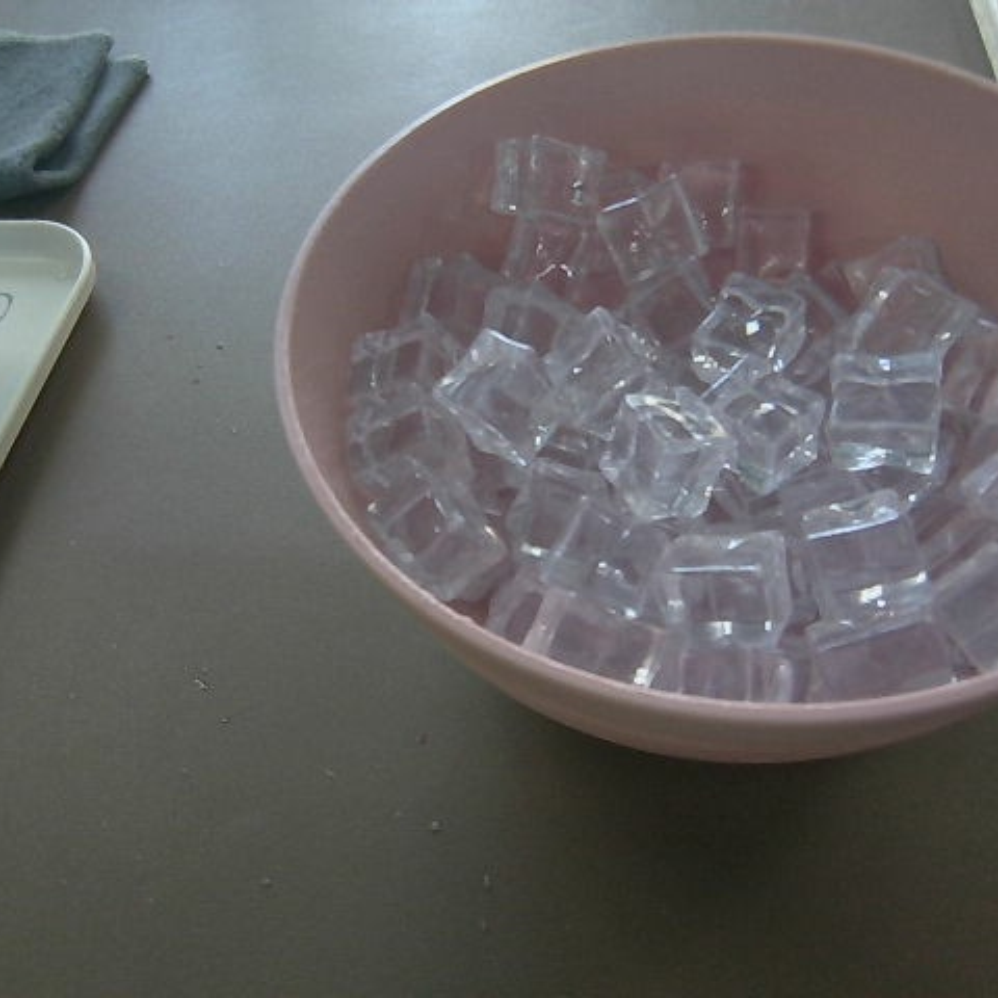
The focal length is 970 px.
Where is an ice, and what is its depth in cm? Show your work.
Location: (495, 385)
Opposite edges: (461, 360), (548, 435)
Apparent span = √((548 - 461)² + (435 - 360)²) = 115 px
Actual span ≈ 2.8 cm
Distance = focal length × actual span / apparent span = 970 × 2.8 / 115 = 23.6 cm
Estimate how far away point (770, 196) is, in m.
0.28
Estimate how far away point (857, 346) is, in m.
0.24
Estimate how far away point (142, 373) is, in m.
0.35
